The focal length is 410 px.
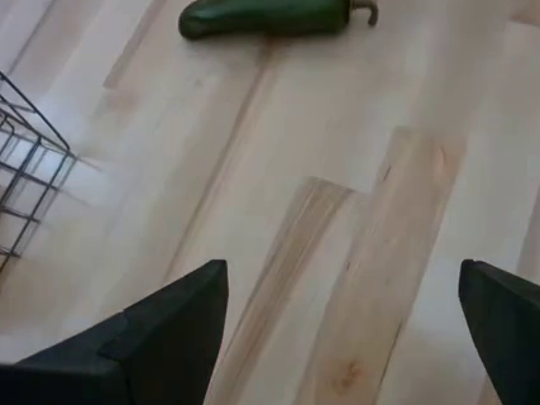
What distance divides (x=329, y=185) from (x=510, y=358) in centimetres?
17.5

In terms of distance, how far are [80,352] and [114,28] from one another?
13.16 inches

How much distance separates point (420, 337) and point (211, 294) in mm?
156

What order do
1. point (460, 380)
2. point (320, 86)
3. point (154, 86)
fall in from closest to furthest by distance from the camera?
point (460, 380) → point (320, 86) → point (154, 86)

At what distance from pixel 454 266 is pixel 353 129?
0.337ft

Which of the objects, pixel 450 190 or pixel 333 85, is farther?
pixel 333 85

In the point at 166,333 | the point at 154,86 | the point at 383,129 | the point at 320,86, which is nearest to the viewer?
the point at 166,333

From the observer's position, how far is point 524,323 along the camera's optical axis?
74mm

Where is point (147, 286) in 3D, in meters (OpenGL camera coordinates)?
(-0.075, -0.052, -0.260)

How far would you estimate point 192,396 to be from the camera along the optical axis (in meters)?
0.086

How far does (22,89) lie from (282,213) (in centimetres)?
24.5

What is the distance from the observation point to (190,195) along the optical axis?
0.273 m

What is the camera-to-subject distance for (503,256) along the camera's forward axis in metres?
0.209

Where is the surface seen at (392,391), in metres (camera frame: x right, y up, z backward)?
(0.063, -0.097, -0.204)

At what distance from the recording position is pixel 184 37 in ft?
1.024

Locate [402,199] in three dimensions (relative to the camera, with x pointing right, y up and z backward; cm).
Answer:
(7.8, 0.2, -23.4)

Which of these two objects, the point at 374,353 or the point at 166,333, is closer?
the point at 166,333

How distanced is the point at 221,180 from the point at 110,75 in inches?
5.28

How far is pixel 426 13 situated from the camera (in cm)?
26.8

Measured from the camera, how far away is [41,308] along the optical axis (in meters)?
0.275

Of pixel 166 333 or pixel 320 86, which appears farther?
pixel 320 86

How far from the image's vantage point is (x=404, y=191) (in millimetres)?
235

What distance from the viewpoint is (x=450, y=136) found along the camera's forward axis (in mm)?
238
